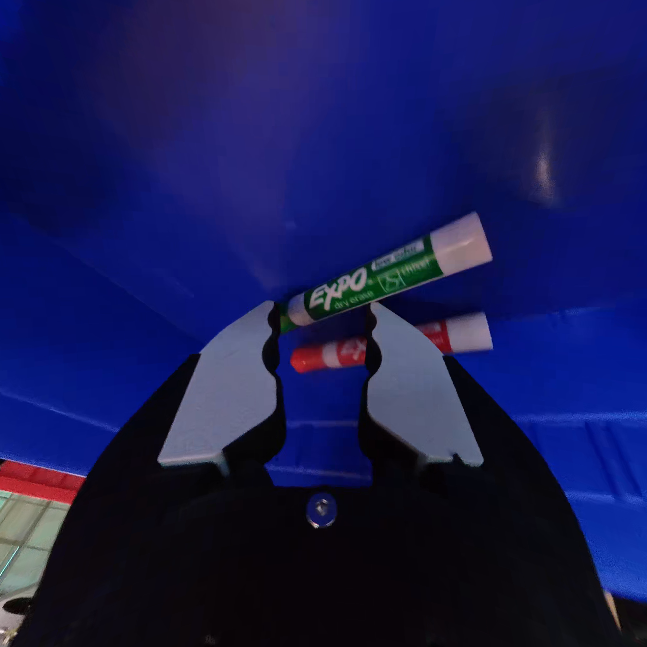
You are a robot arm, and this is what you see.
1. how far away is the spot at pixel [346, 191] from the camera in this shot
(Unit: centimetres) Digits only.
10.4
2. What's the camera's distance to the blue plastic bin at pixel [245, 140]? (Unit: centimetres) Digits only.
9.5
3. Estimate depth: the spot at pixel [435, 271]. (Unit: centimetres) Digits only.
10.2
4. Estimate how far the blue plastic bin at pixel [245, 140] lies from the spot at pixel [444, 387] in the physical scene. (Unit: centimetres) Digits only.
10.6
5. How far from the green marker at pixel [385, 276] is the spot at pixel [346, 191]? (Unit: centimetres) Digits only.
3.6
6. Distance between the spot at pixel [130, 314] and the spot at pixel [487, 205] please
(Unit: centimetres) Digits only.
20.9
